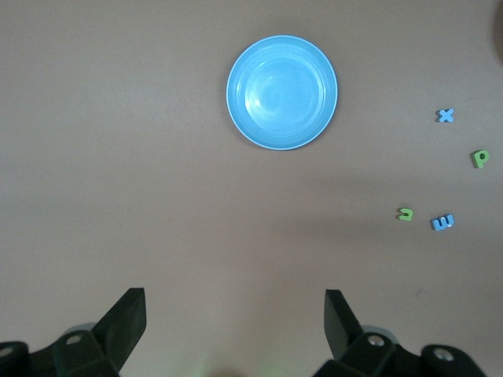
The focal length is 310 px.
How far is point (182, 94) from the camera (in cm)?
57.6
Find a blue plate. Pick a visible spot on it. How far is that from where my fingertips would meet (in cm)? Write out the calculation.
Where the fingertips would meet: pixel (234, 306), depth ~ 16.4 cm
Blue plate: pixel (282, 93), depth ~ 56.5 cm
Ahead = object depth - fingertip depth = 56.5 - 16.4 = 40.1 cm
Right of the fingertips ~ 6.3 cm
Down from the fingertips ~ -24.6 cm
Total distance = sqrt(ahead**2 + right**2 + down**2) = sqrt(40.1**2 + 6.3**2 + (-24.6)**2) = 47.5 cm
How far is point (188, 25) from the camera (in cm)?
55.4
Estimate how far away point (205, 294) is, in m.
0.647
